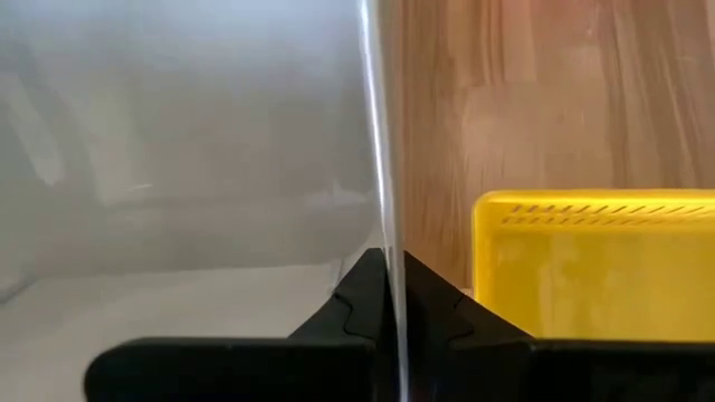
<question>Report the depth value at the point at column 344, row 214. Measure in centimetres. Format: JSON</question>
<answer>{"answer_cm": 19.4}</answer>
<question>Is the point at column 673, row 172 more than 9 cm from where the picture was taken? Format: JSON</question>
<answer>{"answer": true}</answer>
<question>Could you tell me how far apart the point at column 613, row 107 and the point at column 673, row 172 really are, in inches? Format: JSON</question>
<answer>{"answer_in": 1.8}</answer>
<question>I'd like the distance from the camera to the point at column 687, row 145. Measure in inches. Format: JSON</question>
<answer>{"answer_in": 7.4}</answer>
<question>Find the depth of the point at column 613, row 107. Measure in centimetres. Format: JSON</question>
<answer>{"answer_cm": 19.7}</answer>
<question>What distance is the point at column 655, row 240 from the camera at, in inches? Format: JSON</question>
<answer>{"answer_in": 7.3}</answer>
